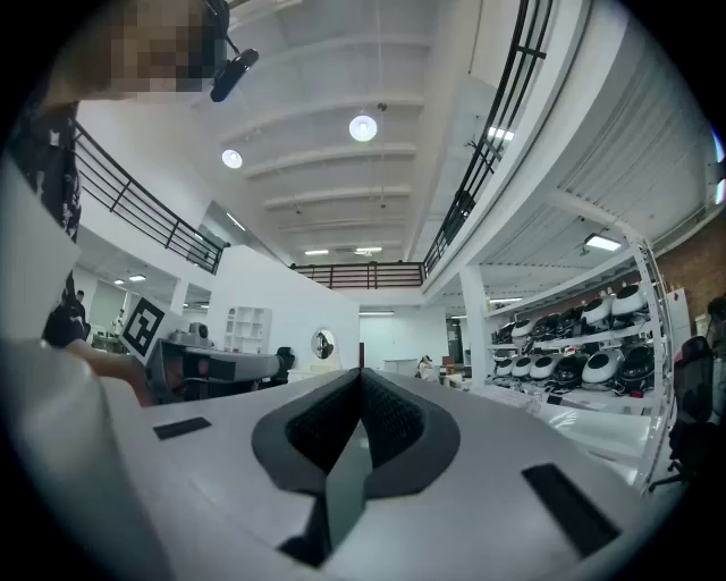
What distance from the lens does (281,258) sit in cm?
743.0

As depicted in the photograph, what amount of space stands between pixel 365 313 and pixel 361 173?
4.703m

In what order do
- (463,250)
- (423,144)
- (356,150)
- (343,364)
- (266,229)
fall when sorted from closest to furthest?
(463,250) < (343,364) < (423,144) < (356,150) < (266,229)

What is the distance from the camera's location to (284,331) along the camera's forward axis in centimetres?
330.5

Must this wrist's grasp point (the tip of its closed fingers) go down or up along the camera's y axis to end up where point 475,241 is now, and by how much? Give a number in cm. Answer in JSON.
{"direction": "up", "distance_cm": 69.1}

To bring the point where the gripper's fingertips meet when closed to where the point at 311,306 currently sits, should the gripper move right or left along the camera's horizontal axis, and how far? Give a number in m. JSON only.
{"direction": "left", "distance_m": 1.081}

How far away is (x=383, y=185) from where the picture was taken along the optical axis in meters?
5.434

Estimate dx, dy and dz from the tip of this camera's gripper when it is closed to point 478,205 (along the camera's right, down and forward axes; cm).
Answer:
(141.0, -105.9, 166.0)

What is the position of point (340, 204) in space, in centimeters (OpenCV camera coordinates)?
(-87.4, -312.2, 606.2)

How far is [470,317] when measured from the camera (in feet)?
7.659

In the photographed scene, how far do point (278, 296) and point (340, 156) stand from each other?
426.5 cm

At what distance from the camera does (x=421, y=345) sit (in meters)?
5.631

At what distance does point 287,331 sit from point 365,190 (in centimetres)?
513.4

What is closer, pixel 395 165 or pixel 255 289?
pixel 255 289

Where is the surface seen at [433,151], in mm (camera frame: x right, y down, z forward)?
(1610, -3144, 3182)

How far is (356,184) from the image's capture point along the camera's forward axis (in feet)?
17.570

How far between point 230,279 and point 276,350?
2.260 m

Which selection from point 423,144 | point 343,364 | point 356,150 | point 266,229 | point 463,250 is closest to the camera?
point 463,250

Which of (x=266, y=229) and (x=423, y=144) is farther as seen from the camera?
(x=266, y=229)

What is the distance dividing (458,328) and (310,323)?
294.33 inches

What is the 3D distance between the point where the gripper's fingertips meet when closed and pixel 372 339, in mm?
5992

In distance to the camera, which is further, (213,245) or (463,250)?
(213,245)

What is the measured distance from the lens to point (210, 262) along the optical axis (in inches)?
159.74

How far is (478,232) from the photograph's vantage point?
6.518 ft

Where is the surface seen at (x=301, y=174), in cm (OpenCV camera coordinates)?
(-204.1, -368.4, 479.1)

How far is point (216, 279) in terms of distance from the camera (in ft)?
12.396

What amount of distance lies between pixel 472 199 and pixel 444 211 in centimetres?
419.8
